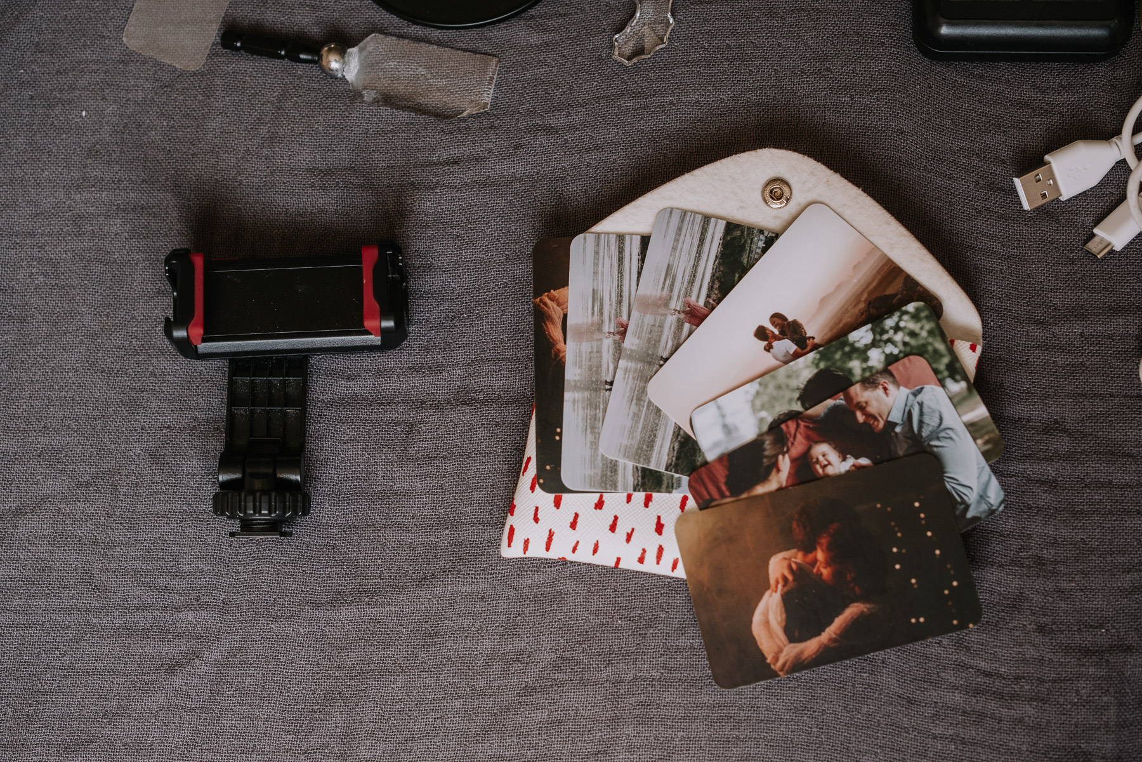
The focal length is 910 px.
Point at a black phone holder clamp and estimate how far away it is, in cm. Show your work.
Pixel: (279, 357)
Endpoints: (231, 534), (306, 258)
Size in pixels = sqrt((306 - 231)^2 + (534 - 258)^2) = 286 px
Actual size ≈ 9.1 cm
Distance = focal length * actual size / size in pixels = 910 * 9.1 / 286 = 29.0 cm
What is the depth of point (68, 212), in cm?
32.0
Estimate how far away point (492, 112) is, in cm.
31.6
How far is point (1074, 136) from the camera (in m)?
0.30
